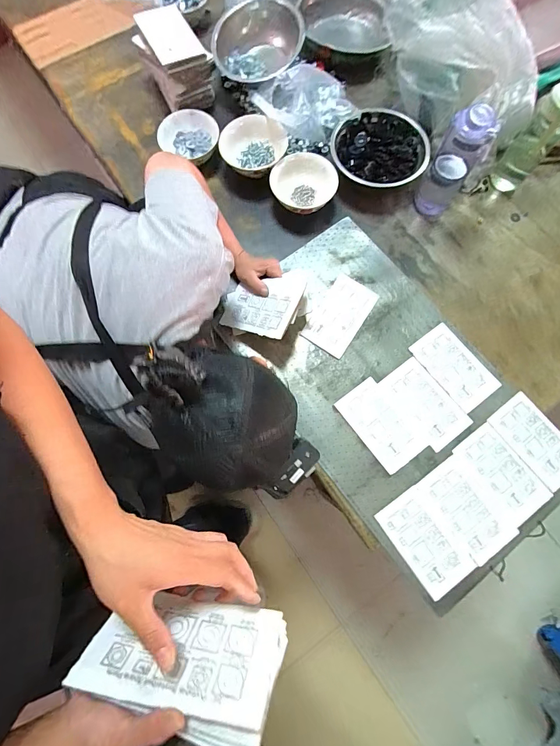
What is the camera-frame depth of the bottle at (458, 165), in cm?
68.4
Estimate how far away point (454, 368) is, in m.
0.682
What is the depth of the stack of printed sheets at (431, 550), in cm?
60.0
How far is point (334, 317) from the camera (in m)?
0.703
